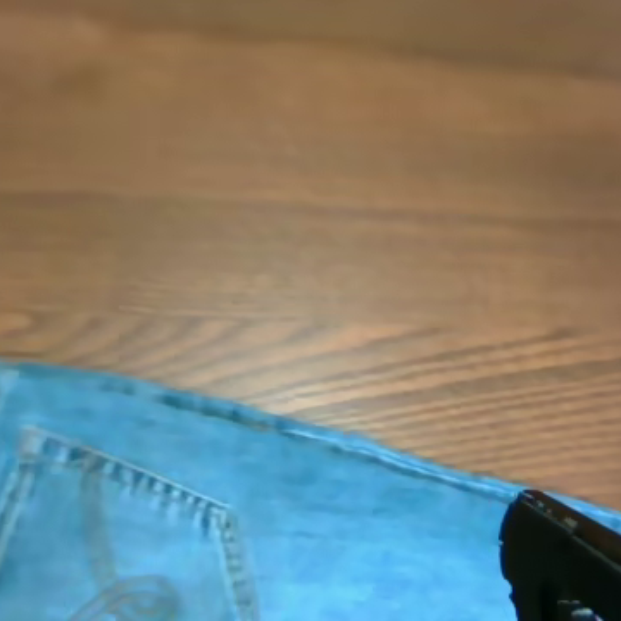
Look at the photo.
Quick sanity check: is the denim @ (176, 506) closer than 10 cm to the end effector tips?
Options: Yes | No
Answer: No
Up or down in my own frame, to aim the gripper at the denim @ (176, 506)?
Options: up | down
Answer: down
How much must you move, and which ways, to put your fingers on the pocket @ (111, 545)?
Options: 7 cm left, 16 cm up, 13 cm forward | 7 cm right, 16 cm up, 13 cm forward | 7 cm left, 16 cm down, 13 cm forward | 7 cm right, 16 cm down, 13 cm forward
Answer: 7 cm left, 16 cm down, 13 cm forward
